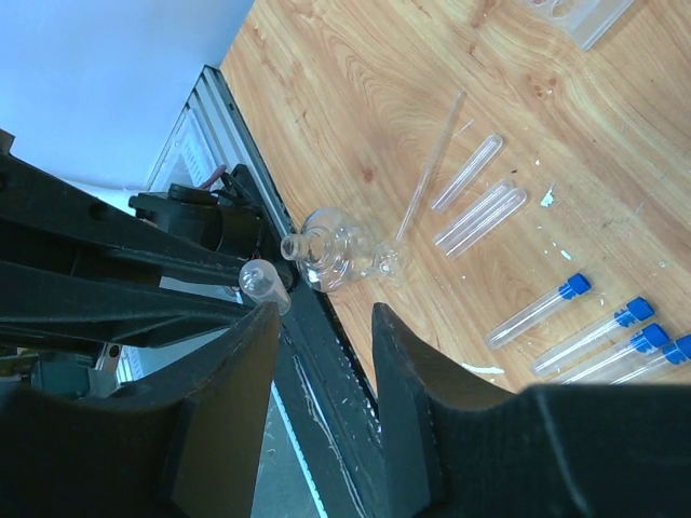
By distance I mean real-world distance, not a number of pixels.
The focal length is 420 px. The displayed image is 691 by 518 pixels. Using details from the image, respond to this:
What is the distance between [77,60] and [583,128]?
0.624 m

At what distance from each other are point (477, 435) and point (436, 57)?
1.260 ft

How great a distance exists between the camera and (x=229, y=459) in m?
0.084

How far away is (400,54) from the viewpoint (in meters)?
0.397

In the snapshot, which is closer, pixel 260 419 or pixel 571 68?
pixel 260 419

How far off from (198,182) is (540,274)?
52.4cm

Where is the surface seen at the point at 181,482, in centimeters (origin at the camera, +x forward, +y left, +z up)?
(6.3, 2.4, -3.4)

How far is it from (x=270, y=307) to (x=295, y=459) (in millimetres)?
395

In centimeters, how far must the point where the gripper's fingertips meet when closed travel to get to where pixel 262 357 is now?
3.6

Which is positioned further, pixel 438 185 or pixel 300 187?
pixel 300 187

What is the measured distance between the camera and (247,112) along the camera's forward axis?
57.3cm

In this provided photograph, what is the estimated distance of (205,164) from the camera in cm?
63.8

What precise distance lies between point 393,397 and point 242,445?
0.037 m

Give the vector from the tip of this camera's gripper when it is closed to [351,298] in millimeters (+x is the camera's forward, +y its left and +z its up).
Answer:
(276, -16, -23)

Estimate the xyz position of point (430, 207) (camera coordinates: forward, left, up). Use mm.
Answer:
(367, -77, 42)

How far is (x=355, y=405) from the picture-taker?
1.363ft

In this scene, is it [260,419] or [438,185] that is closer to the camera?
[260,419]

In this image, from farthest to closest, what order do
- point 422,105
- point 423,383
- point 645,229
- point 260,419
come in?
point 422,105 → point 645,229 → point 260,419 → point 423,383

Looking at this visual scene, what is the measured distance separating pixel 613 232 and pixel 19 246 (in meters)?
0.320

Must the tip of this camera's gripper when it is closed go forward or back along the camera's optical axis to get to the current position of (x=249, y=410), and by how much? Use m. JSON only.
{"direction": "back", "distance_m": 0.046}

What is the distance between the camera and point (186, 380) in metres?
0.078

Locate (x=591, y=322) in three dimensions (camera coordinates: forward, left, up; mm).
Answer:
(277, -165, -44)

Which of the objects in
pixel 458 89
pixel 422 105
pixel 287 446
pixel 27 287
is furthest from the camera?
pixel 287 446

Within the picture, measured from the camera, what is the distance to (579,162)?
0.939 ft

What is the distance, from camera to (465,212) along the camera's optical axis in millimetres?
342

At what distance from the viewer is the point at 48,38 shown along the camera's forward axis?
531 mm

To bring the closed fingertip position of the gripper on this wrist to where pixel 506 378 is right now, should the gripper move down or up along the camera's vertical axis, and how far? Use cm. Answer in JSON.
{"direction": "down", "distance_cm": 7.2}
